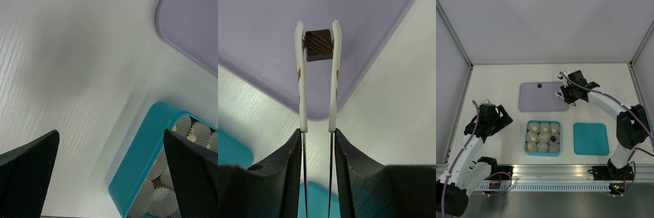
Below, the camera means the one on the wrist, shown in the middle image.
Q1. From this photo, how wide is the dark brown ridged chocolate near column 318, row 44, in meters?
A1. Best guess: 0.023 m.

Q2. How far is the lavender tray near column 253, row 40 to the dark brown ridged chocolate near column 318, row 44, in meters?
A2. My estimate is 0.114 m.

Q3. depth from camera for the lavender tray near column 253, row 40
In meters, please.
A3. Close to 0.228 m.

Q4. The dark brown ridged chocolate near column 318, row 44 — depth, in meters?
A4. About 0.159 m.

